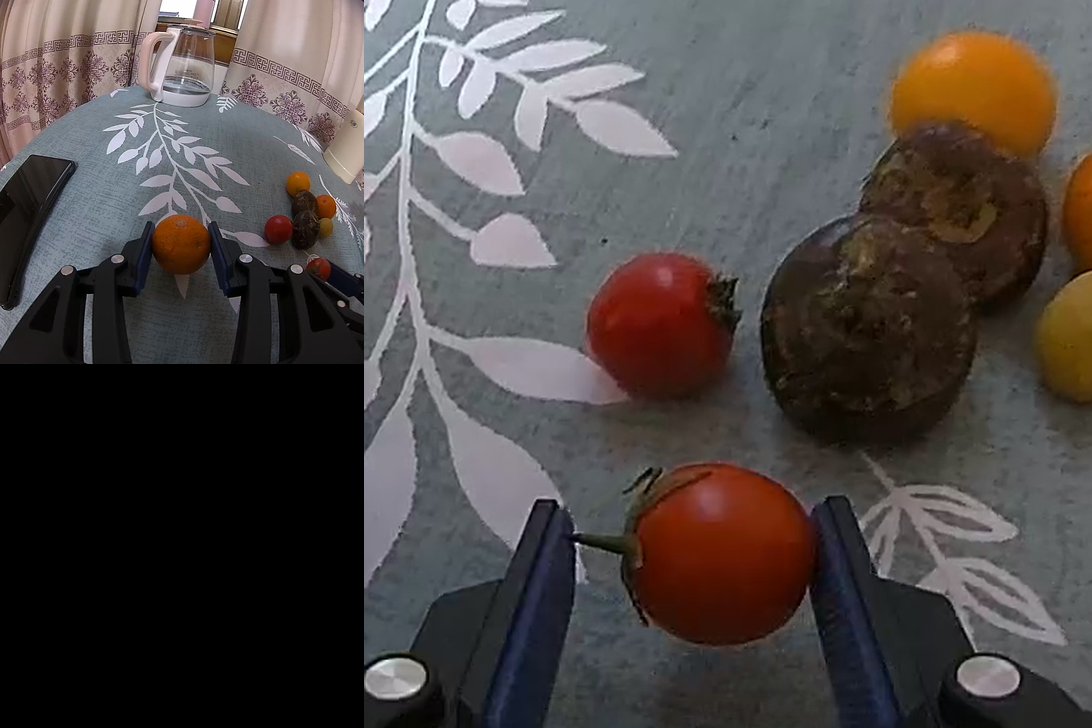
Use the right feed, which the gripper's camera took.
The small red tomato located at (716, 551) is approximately 3.0 cm in width.
